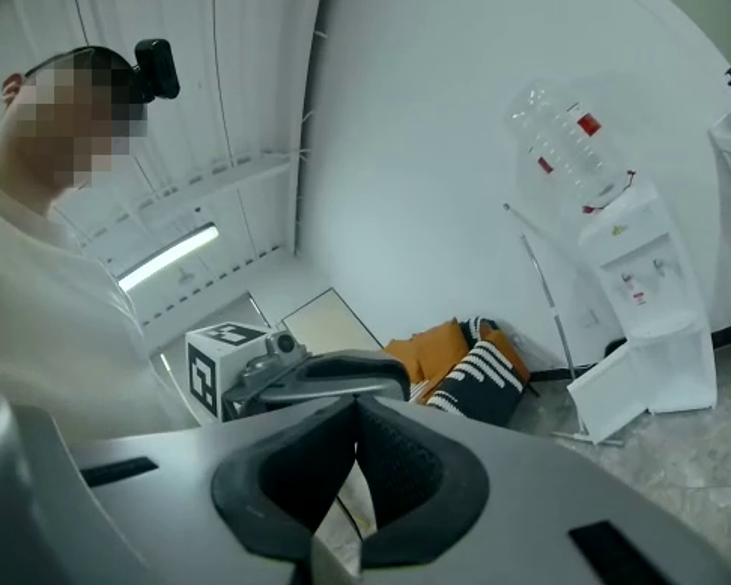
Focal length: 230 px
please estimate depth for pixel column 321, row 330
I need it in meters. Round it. 3.23 m
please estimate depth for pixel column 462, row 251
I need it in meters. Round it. 1.33 m
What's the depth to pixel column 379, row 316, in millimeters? 2742 mm
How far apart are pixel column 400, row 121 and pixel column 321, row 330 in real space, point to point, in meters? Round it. 2.74 m
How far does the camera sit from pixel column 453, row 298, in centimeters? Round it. 161 cm
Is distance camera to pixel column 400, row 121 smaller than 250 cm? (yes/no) Yes
